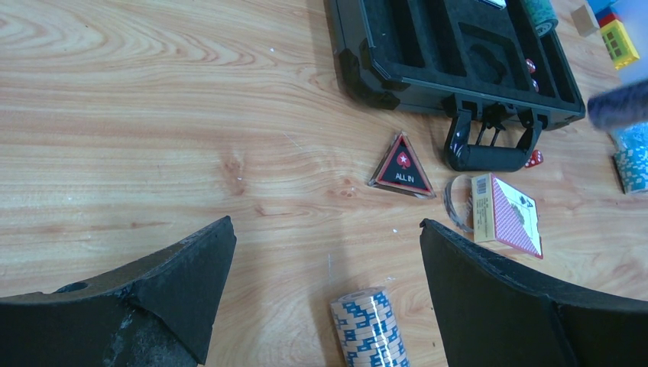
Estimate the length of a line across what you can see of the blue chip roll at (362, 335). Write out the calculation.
Real size ≈ 4.0 cm
Opposite edges: (339, 343), (397, 324)
Apparent size = √((397 - 339)² + (343 - 324)²) = 61 px
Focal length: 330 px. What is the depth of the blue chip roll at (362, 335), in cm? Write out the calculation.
Distance = focal length · real size / apparent size = 330 · 4.0 / 61 = 21.6 cm
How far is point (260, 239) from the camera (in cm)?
22.4
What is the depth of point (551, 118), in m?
0.373
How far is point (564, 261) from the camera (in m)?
0.382
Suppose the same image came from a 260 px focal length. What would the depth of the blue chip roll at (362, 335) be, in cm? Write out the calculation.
Distance = focal length · real size / apparent size = 260 · 4.0 / 61 = 17.0 cm
